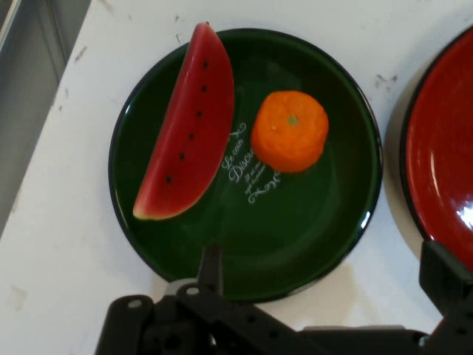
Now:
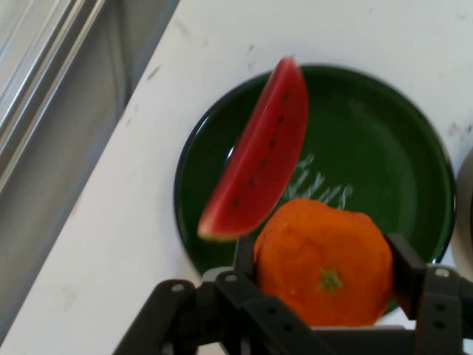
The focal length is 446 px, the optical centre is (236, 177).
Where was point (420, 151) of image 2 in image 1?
[347, 108]
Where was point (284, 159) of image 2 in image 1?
[215, 130]
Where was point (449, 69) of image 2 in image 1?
[373, 23]
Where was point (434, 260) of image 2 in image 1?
[367, 213]
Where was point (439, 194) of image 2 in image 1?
[368, 148]
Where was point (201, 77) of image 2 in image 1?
[128, 53]
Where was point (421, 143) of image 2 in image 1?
[347, 99]
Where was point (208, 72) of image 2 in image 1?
[135, 48]
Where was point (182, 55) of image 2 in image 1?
[105, 32]
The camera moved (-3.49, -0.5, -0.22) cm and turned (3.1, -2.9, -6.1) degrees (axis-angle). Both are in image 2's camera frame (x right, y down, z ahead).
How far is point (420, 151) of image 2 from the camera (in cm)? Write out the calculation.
Same point in image 1: (347, 108)
Lens distortion: small
With the camera's turn undone = (347, 108) rotated by (-3.1, 2.9, 6.1) degrees = (376, 145)
Disparity in x = 376 - 420 = -44 px
Pixels from centre = 376 - 236 = 140 px
Depth = (focal length · move right - pixels from centre · move ahead) / disparity = (446 · (-3.49) - 140 · (-0.22)) / (-44) = (-1556.54 - (-30.8)) / (-44) = -1525.74 / (-44) = 34.7 cm
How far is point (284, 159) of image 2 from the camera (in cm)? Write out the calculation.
Same point in image 1: (215, 130)
Lens distortion: small
With the camera's turn undone = (215, 130) rotated by (-3.1, 2.9, 6.1) degrees = (241, 154)
Disparity in x = 241 - 284 = -43 px
Pixels from centre = 241 - 236 = 5 px
Depth = (focal length · move right - pixels from centre · move ahead) / disparity = (446 · (-3.49) - 5 · (-0.22)) / (-43) = (-1556.54 - (-1.1)) / (-43) = -1555.44 / (-43) = 36.2 cm
